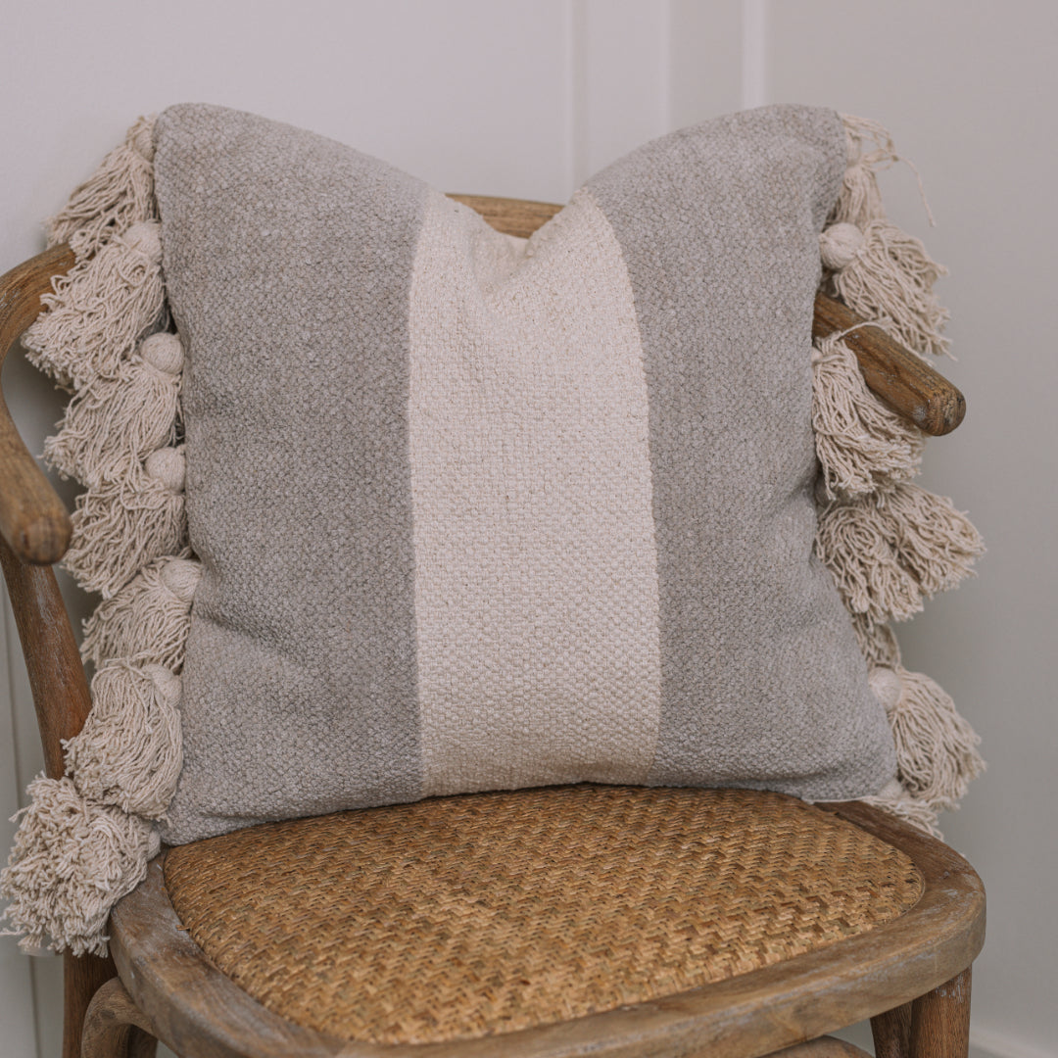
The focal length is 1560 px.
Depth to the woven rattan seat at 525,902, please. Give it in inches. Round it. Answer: 34 inches.
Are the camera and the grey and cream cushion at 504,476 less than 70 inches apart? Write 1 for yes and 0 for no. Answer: 1
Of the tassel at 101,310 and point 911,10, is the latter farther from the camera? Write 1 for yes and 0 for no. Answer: 1
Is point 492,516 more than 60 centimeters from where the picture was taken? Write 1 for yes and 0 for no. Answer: 1
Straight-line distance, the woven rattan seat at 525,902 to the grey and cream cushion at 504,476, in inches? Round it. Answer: 10 inches.
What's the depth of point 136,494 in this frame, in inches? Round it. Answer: 39 inches.
